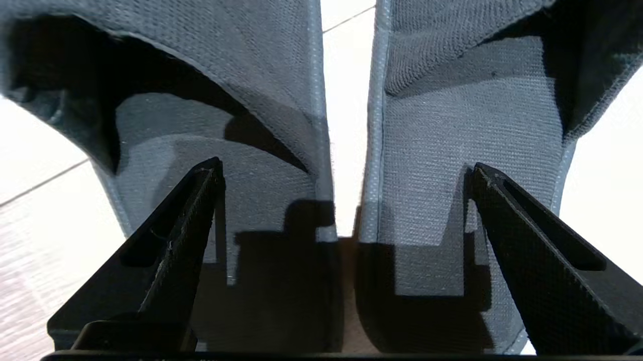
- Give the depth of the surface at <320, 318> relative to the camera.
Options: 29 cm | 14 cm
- 14 cm
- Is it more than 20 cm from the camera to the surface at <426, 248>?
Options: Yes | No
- No
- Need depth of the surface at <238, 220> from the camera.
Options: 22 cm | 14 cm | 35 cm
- 14 cm
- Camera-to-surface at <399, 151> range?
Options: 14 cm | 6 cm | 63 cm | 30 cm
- 14 cm
